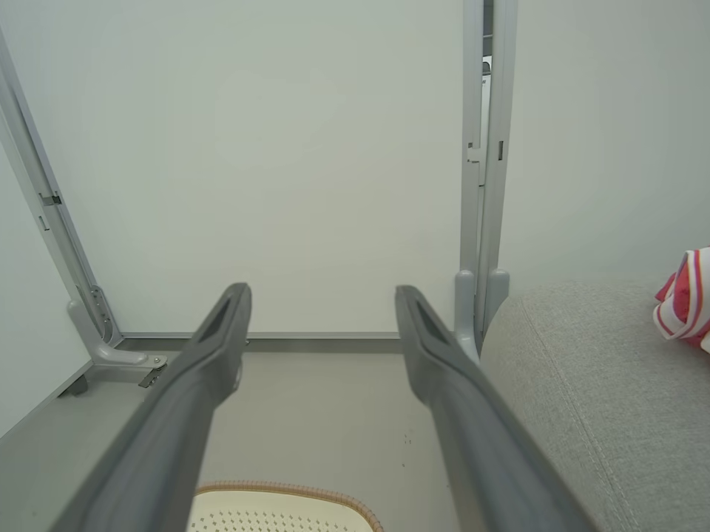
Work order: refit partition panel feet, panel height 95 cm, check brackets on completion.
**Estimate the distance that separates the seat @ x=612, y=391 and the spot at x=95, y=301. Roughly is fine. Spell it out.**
one hundred eleven centimetres

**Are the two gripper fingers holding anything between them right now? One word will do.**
No

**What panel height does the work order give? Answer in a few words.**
95 cm

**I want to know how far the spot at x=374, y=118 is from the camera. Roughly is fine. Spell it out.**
seventy-one centimetres

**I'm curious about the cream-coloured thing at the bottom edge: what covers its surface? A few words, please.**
rows of small holes

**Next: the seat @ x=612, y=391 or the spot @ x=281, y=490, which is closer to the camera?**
the seat

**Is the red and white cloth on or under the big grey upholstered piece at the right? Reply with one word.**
On

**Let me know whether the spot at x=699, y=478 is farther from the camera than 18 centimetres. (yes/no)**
yes

